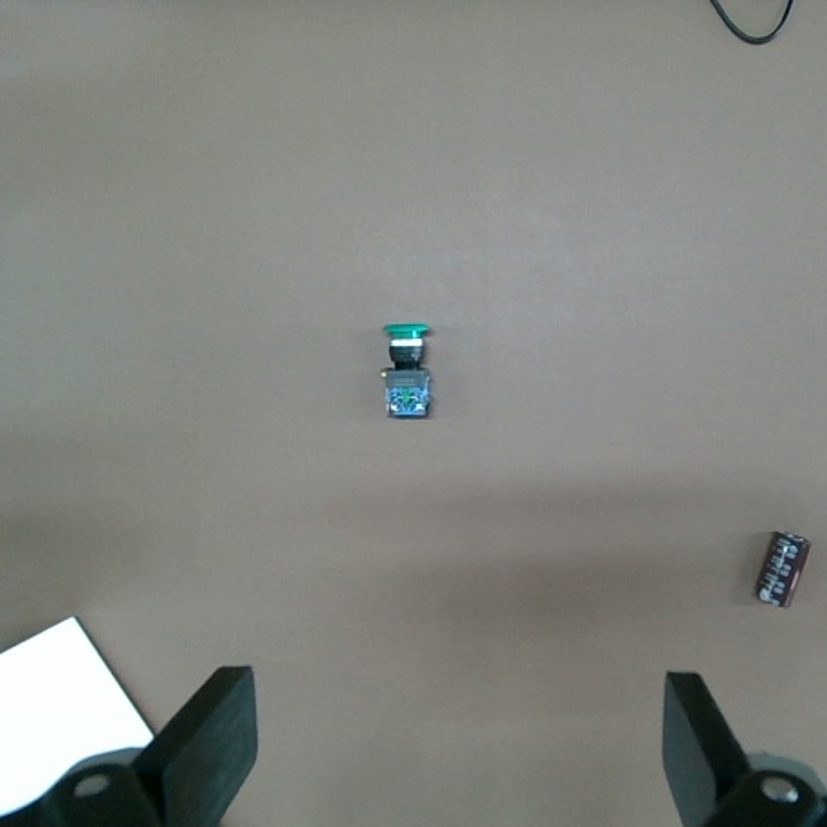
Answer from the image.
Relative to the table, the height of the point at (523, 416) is 0 cm.
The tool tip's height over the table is 46 cm.
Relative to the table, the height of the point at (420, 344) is 3 cm.
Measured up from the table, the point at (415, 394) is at 3 cm.
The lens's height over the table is 62 cm.
